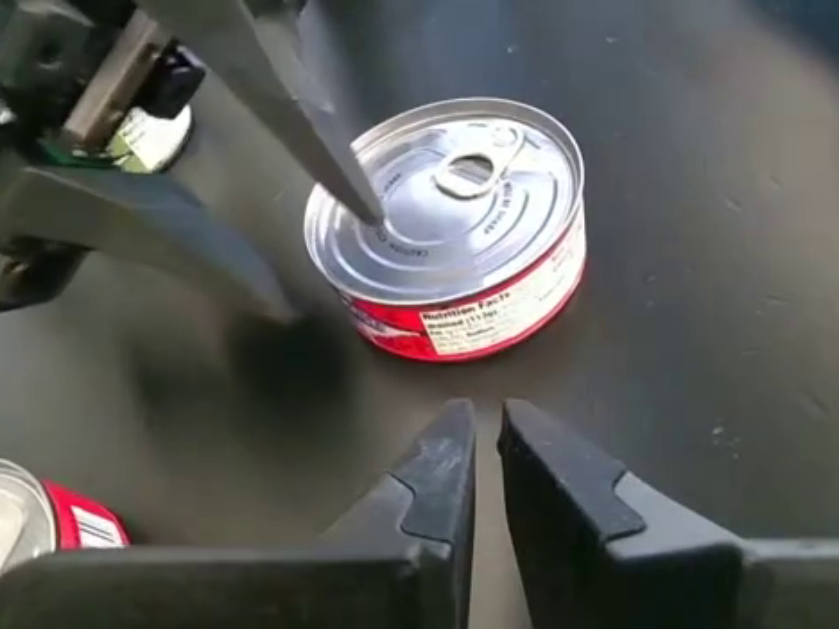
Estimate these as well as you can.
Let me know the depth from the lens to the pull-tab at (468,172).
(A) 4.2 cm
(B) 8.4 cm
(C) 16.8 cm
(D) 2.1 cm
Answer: C
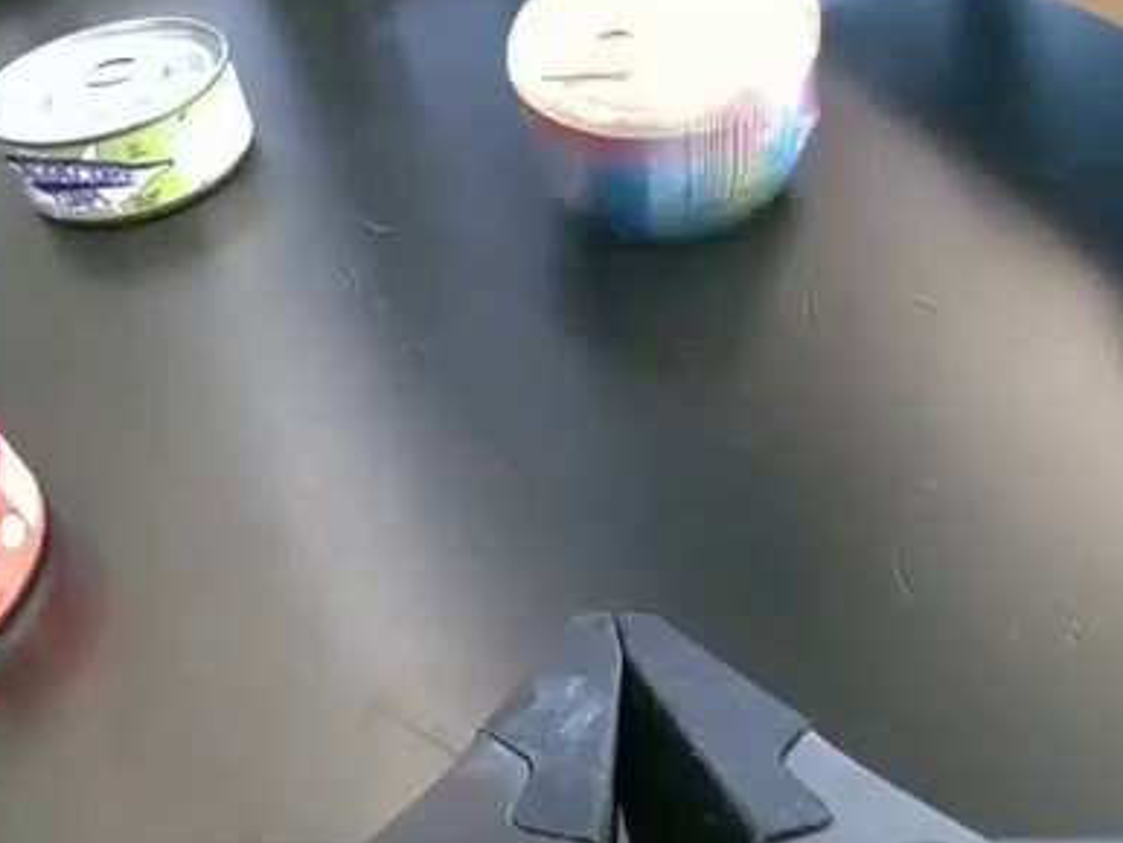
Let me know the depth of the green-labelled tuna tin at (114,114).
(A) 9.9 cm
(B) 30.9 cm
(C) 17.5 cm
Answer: B
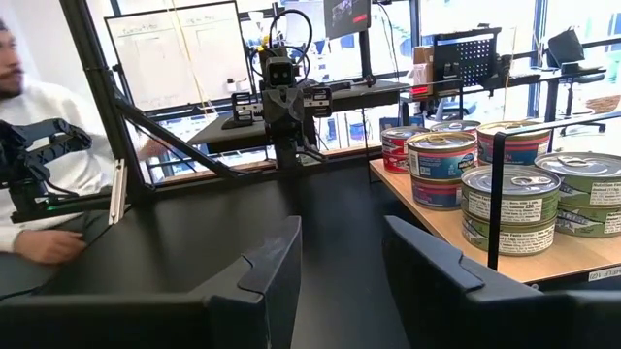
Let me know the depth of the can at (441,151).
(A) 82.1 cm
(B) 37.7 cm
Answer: B
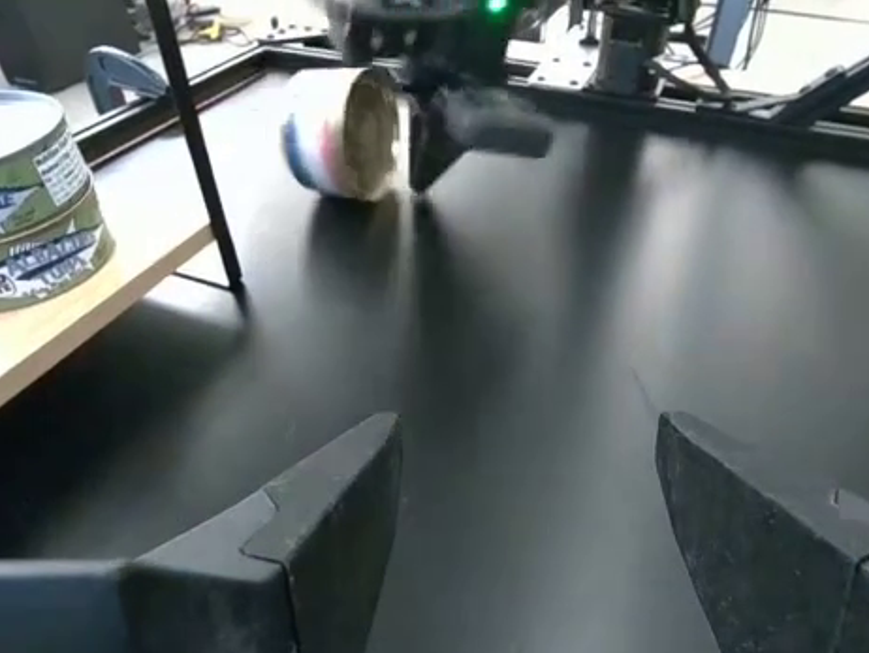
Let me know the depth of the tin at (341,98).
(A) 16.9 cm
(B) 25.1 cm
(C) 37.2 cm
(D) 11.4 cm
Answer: C
